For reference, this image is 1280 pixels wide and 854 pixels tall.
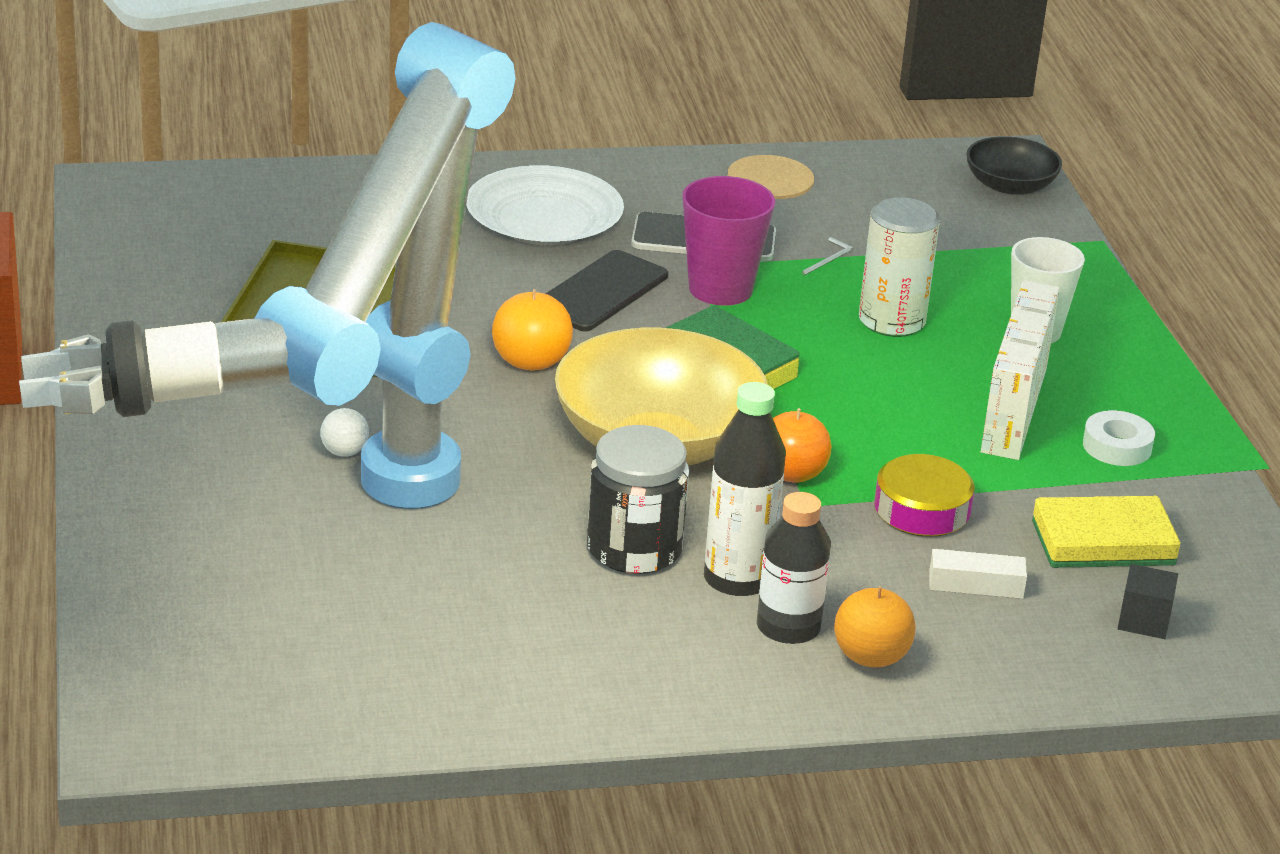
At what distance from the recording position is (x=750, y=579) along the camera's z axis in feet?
7.558

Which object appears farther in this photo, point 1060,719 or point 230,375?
point 1060,719

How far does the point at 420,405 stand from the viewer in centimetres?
235.0

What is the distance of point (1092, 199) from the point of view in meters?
4.486

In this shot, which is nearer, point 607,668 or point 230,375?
point 230,375

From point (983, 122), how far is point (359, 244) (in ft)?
9.053

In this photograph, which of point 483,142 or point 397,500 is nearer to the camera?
point 397,500

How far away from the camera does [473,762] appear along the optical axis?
211.3 centimetres

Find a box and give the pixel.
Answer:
[1020, 370]

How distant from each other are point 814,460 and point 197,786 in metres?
0.648

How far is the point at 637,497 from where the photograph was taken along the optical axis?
227.9cm

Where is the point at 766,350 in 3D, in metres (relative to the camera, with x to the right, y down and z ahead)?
(0.118, -0.072, 2.588)

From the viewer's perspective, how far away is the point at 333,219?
2.808 metres

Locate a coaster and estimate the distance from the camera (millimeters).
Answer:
(775, 174), 2939 millimeters

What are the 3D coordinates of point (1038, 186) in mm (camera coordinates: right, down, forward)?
(420, -254, 2915)

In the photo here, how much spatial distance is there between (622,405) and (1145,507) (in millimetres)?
482

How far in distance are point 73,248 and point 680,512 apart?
76.5 centimetres

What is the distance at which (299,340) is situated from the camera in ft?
6.608

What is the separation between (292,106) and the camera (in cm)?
444.6
